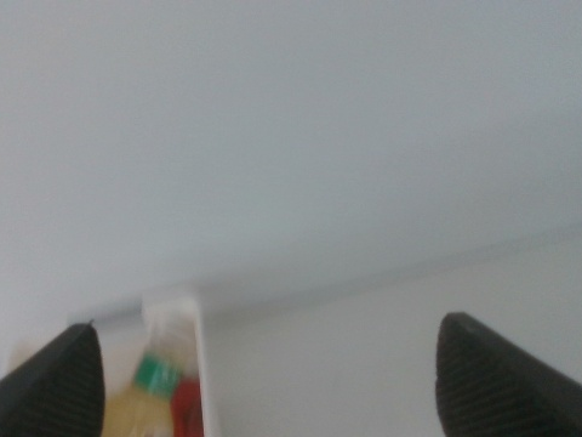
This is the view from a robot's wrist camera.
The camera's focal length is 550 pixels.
(1) What's the approach distance from the fingertips to the red can at (186, 407)?
Options: 22.6 inches | 12.2 inches
Solution: 12.2 inches
(2) Compute the x-y correction (gripper frame, no approach) needed to point the gripper at the red can at (186, 407).
Options: 2.5 inches to the left; 10.6 inches up | 2.5 inches to the right; 10.6 inches up | 2.5 inches to the right; 10.6 inches down | 2.5 inches to the left; 10.6 inches down
Solution: 2.5 inches to the left; 10.6 inches down
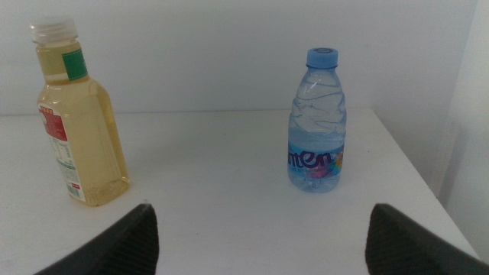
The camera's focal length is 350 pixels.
(3) What's the approach distance from the fingertips to the juice bottle at (80, 130)?
Options: 19.0 inches | 9.3 inches
Solution: 9.3 inches
